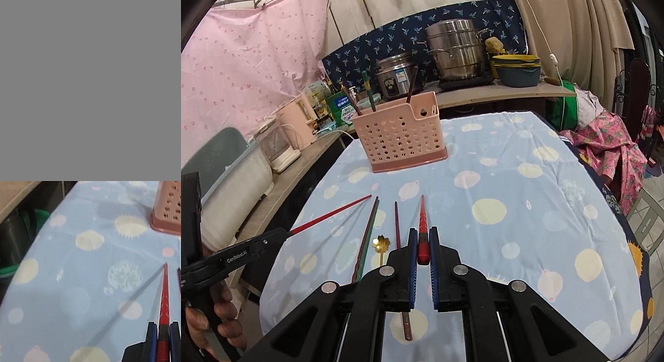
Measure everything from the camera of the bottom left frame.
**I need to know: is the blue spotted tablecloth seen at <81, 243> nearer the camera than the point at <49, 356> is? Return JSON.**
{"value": false}

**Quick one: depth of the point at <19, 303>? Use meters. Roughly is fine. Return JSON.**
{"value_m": 0.28}

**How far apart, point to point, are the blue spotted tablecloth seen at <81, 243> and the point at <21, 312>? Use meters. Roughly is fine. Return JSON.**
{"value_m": 0.15}

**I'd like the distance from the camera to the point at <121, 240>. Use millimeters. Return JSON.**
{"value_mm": 348}

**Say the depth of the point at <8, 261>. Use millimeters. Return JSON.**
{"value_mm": 612}

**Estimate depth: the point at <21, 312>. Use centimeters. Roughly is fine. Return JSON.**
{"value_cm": 27}

